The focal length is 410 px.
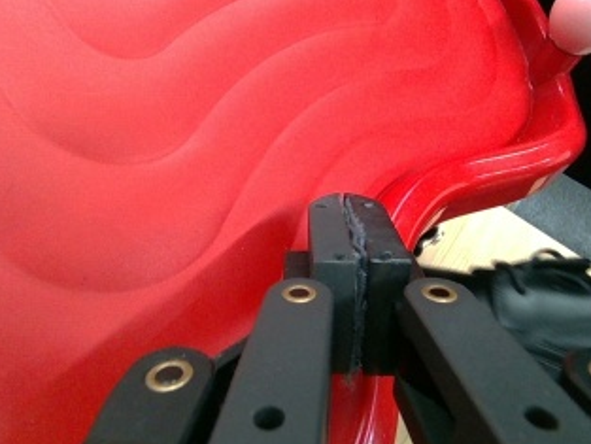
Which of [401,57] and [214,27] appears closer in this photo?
[214,27]

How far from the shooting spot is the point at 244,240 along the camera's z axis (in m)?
0.135

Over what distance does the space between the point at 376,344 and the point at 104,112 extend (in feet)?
0.334

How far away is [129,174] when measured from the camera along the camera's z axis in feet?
0.413

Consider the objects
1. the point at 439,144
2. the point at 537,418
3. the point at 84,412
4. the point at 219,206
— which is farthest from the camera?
the point at 439,144

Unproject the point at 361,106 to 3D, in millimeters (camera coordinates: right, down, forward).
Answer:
(26, -46, 162)

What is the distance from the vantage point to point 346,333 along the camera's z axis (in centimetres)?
8.4

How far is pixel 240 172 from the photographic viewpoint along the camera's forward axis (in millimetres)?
140

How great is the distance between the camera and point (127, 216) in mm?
124

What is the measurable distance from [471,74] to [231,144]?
0.385 feet

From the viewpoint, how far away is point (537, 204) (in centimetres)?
146.6

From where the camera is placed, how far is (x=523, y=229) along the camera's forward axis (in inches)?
21.80

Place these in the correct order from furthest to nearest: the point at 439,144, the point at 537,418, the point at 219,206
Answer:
the point at 439,144 > the point at 219,206 > the point at 537,418

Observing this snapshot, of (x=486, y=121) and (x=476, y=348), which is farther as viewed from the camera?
(x=486, y=121)

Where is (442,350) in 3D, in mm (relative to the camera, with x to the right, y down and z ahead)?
(22, 19, 60)

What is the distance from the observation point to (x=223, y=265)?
0.132 meters

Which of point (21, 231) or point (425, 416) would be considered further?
point (21, 231)

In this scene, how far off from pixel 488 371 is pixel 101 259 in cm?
10.6

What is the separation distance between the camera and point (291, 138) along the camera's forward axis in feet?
0.486

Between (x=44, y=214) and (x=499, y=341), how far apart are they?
11.7cm

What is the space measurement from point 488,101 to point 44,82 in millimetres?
171

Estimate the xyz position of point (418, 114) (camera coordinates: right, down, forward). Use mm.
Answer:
(51, -45, 169)
